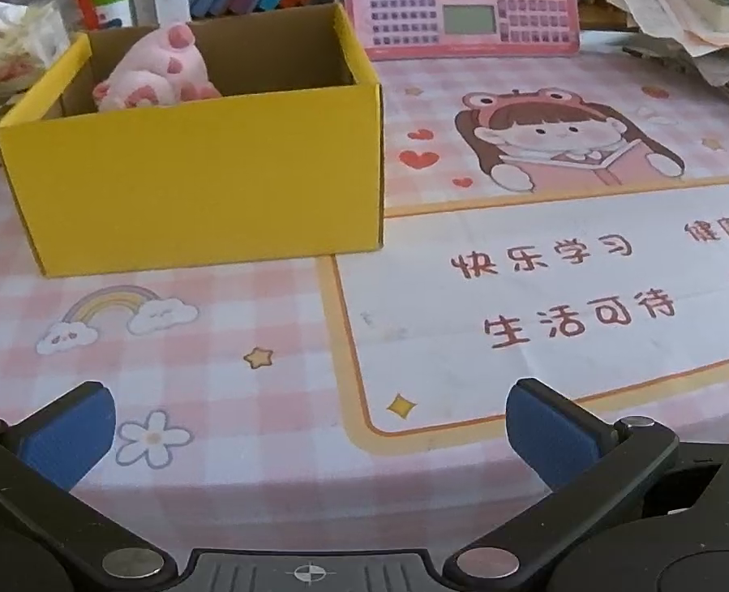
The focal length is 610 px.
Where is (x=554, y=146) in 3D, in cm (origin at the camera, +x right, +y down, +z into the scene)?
(17.7, -13.5, 52.9)

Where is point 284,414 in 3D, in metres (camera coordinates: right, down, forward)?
(-0.040, 0.061, 0.304)

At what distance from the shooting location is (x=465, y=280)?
385mm

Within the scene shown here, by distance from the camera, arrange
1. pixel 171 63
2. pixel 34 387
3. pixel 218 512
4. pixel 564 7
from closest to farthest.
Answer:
pixel 218 512
pixel 34 387
pixel 171 63
pixel 564 7

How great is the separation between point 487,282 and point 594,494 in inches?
12.48

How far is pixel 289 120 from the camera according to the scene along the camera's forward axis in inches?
13.25

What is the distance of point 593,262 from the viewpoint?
39.8cm

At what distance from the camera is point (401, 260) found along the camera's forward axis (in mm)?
401

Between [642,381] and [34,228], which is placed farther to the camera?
[34,228]

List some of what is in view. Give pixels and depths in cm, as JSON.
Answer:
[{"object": "yellow cardboard box", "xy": [196, 174], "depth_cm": 35.0}, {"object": "pink plush pig", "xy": [156, 78], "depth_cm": 42.0}]

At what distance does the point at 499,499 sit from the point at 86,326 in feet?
0.860

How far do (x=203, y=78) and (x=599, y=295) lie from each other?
0.345 meters

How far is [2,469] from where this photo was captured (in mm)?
72

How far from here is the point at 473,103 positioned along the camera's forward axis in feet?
1.971

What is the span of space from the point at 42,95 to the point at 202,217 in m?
0.158

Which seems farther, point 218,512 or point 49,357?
point 49,357

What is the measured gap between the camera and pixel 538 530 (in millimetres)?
67

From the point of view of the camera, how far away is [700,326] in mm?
347
